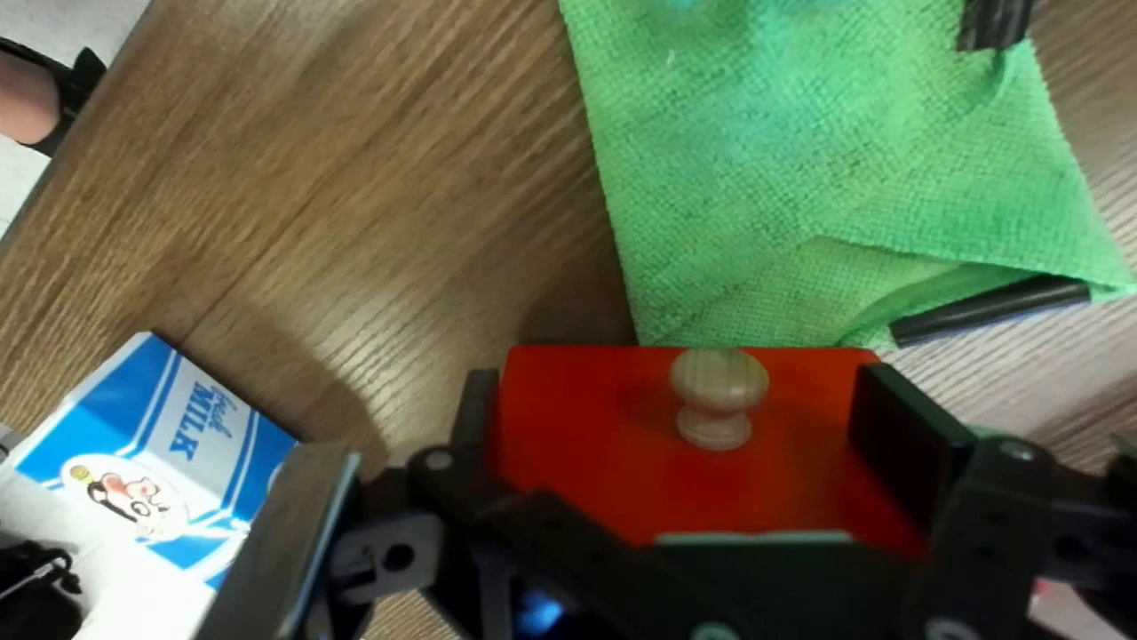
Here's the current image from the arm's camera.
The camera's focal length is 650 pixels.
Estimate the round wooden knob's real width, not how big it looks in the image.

Approx. 20 mm.

